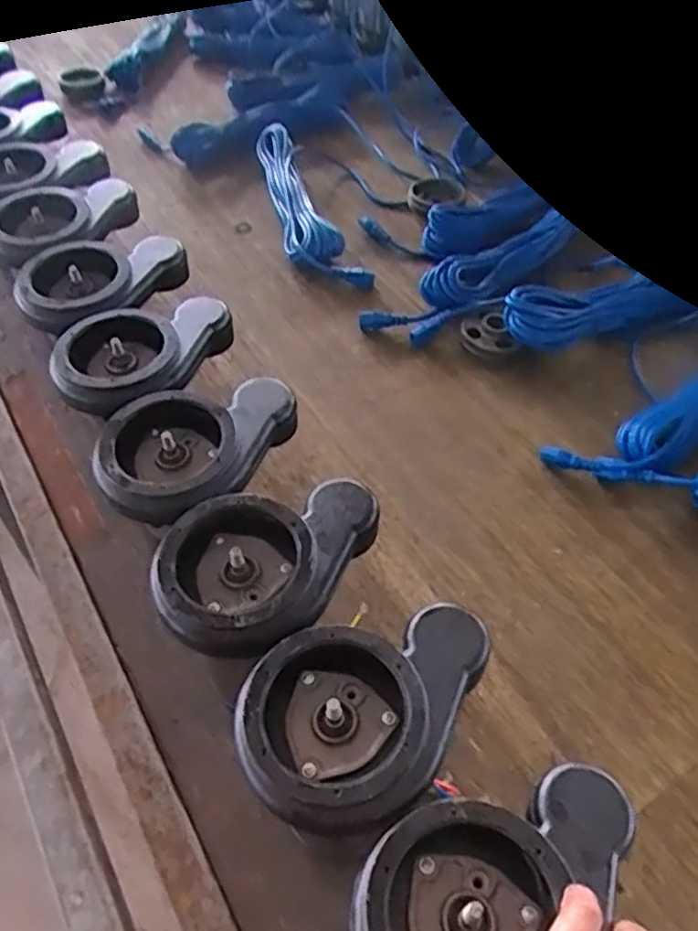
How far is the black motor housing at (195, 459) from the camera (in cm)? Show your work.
Opposite edges: (98, 487), (295, 396)
True size ≈ 17.9 cm
Size in the image = √((295 − 98)² + (487 − 396)²) = 217 px
Focal length ≈ 710 px
Distance from the camera = focal length × true size ÷ size in the image = 710 × 17.9 ÷ 217 = 58.6 cm
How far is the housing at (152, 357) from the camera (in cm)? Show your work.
Opposite edges: (52, 382), (230, 313)
True size ≈ 17.7 cm
Size in the image = √((230 − 52)² + (382 − 313)²) = 191 px
Distance from the camera = focal length × true size ÷ size in the image = 710 × 17.7 ÷ 191 = 65.8 cm
